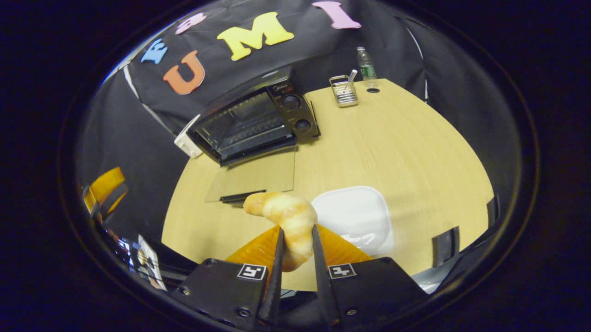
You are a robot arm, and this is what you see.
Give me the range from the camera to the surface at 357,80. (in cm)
Its depth is about 60.5 cm.
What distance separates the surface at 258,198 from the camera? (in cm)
It's roughly 17.3 cm from the lens.
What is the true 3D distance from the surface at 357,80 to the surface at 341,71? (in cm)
I get 10.4 cm.
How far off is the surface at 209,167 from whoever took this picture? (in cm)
53.6 cm.
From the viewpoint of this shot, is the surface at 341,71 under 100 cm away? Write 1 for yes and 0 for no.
1
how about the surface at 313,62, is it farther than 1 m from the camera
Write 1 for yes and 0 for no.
0
